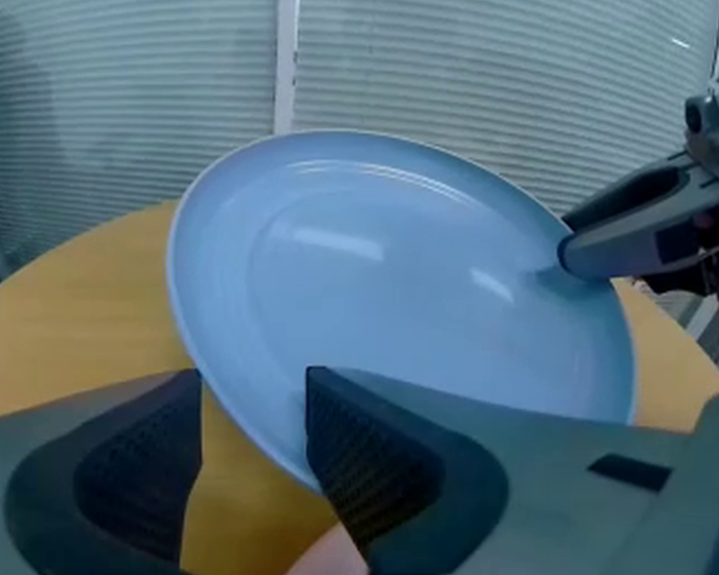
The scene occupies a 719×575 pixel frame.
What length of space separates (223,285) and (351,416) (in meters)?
0.075

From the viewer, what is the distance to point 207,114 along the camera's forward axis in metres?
0.620

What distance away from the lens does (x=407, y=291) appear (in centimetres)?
17.2

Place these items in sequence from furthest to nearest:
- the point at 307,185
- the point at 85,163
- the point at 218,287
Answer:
the point at 85,163, the point at 307,185, the point at 218,287

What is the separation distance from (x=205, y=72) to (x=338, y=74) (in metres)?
0.291

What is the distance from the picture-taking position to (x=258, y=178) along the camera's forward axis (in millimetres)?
156

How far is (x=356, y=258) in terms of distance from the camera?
16.7 cm

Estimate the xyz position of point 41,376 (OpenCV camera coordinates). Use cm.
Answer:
(-29.5, 10.7, 23.6)

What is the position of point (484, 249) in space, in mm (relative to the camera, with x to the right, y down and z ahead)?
(73, -20, 199)

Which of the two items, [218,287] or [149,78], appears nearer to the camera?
[218,287]

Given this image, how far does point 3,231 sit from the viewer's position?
2.479ft

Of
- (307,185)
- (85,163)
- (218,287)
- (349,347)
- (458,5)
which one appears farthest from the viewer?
(85,163)

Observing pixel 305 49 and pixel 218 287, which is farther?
pixel 305 49

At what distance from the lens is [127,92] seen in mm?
556

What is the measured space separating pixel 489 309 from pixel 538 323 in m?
0.028

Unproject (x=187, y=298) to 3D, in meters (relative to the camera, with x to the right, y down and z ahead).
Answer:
(-0.063, 0.006, 0.115)

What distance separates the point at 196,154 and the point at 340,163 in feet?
2.148

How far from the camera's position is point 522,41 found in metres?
0.603

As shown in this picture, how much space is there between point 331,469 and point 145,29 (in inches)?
32.62

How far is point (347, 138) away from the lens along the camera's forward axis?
0.190 m

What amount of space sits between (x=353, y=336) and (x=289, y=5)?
2.175 feet

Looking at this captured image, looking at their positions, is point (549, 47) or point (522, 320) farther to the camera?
point (549, 47)

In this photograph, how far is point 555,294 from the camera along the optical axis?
19.0cm
